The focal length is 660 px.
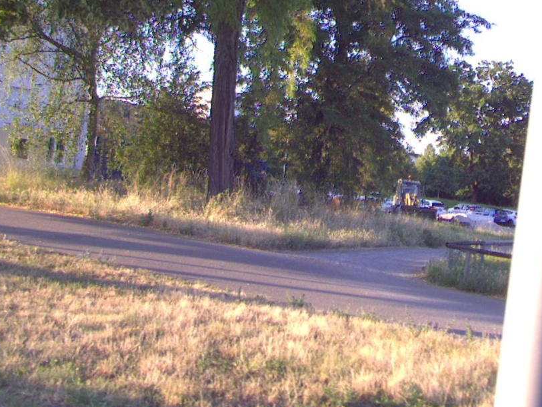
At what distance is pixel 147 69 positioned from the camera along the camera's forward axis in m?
24.0

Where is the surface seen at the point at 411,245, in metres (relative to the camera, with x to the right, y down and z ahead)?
(3.92, 1.14, 18.02)

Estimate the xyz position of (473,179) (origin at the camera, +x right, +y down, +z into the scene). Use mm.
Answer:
(20531, -2280, 64871)

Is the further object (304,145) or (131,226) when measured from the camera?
(304,145)

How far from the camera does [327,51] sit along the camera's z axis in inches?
898

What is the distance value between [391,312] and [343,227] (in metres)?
8.80

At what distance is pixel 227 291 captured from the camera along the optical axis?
29.6ft

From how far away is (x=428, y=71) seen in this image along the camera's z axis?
2585cm

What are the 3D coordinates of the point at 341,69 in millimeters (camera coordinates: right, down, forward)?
(2359, -4308, 21830)

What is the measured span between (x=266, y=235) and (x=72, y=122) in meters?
13.8

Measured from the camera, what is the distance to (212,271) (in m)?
10.4

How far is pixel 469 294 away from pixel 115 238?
6507 millimetres

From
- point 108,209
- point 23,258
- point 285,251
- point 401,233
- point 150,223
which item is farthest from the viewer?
point 401,233

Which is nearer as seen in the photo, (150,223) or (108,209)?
(150,223)

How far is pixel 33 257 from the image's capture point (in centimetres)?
980

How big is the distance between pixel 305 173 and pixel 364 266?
1165 centimetres

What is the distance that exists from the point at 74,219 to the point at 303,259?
5451 mm

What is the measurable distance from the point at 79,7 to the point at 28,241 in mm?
5516

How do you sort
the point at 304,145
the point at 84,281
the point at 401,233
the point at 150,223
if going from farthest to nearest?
the point at 304,145
the point at 401,233
the point at 150,223
the point at 84,281

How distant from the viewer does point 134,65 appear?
77.6 feet

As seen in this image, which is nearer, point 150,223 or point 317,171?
point 150,223

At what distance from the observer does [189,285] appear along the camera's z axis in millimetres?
8874

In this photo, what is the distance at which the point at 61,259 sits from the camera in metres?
9.96
